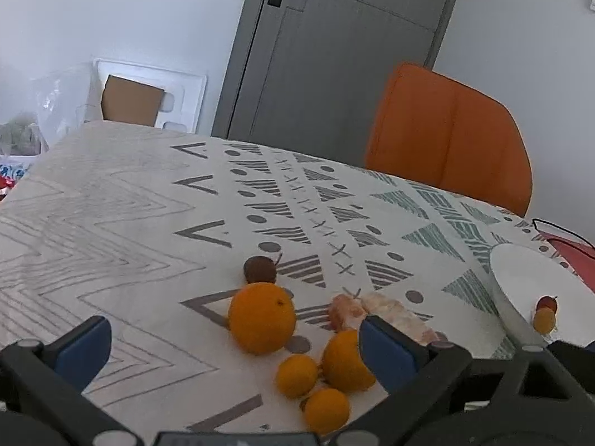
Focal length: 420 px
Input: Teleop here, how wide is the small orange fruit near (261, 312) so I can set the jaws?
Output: 39 millimetres wide.
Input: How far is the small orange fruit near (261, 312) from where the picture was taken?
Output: 233 millimetres.
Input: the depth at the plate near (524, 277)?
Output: 380 millimetres, roughly.
